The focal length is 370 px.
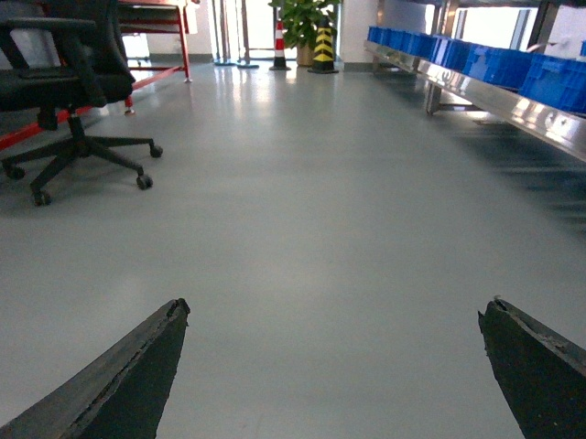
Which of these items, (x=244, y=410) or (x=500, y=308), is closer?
(x=500, y=308)

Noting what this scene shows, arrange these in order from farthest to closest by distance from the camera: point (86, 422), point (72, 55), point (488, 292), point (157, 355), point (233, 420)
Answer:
1. point (72, 55)
2. point (488, 292)
3. point (233, 420)
4. point (157, 355)
5. point (86, 422)

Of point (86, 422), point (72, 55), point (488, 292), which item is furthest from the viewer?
point (72, 55)

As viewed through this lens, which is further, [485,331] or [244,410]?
[244,410]

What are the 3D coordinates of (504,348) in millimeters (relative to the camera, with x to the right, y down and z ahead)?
(50, 30, 89)

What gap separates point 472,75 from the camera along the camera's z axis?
5.715 ft

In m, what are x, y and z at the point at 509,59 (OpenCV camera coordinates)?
(0.889, -0.705, 1.538)

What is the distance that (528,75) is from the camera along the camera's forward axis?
4.571 ft

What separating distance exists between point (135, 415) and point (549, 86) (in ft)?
5.319

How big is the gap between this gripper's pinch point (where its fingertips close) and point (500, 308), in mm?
43

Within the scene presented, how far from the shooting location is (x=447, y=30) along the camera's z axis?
231.5cm

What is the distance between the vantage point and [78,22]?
120.5 centimetres

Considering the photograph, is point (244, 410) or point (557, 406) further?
point (244, 410)

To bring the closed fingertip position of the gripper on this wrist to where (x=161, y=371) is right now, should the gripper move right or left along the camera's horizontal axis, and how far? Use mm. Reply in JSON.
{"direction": "left", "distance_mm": 42}

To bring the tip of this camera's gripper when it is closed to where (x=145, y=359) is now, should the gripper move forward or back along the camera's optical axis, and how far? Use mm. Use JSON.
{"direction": "back", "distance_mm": 21}

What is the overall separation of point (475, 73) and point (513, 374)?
196.1 cm

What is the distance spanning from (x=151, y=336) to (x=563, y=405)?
0.286 feet

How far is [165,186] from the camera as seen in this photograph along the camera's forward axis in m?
1.548

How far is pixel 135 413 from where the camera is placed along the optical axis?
7.8 centimetres

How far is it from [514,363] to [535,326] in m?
0.010

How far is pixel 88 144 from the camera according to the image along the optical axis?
1.548 meters

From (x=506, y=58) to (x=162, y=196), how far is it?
154.2 centimetres

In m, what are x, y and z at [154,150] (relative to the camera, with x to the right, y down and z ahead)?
(-0.721, -0.381, 1.829)

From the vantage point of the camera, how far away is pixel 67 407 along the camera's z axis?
6.5 cm

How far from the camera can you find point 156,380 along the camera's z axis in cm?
8.5

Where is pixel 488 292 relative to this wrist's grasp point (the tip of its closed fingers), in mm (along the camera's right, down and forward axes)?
(499, 154, 878)

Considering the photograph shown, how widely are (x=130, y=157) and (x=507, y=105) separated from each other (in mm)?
1723
